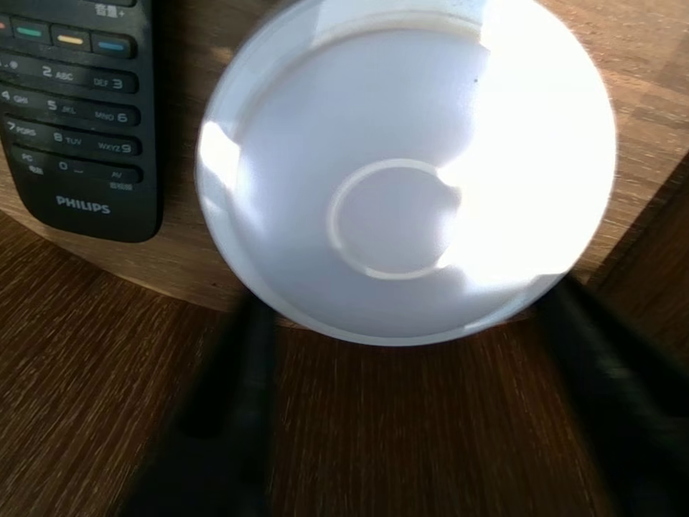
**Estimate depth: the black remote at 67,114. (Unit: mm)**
123 millimetres

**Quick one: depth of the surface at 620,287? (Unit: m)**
0.159 metres

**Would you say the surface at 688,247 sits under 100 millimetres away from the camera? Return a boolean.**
false

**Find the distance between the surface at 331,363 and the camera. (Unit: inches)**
6.9 inches

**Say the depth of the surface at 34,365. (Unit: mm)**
138 millimetres

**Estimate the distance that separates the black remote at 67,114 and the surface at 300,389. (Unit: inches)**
4.5 inches

